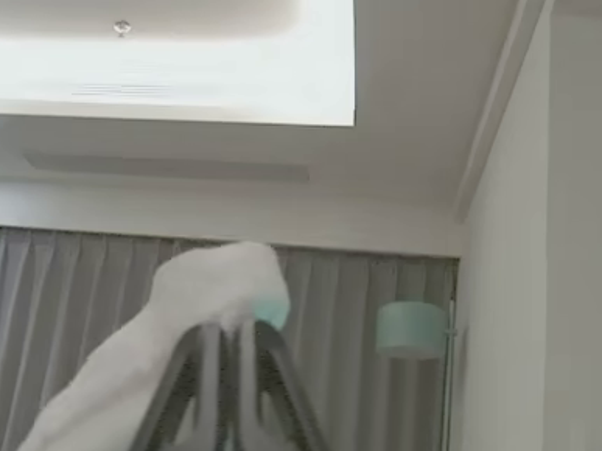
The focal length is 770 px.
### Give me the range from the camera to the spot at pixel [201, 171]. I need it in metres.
Roughly 4.18m

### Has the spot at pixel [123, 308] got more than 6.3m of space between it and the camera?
No

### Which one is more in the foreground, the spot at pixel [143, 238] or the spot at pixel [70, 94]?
The spot at pixel [70, 94]

